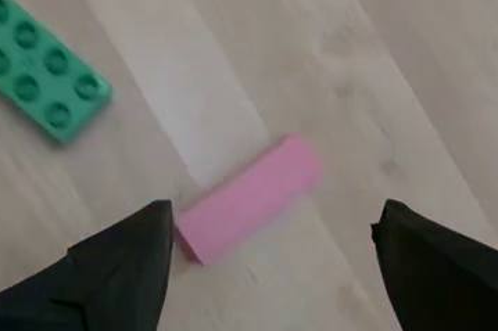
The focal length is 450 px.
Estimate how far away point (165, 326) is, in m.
0.19
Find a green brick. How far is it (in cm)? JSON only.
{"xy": [4, 46], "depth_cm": 17.8}
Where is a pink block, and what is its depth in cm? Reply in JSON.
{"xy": [244, 204], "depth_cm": 20.7}
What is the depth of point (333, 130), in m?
0.24
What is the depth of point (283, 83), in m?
0.24
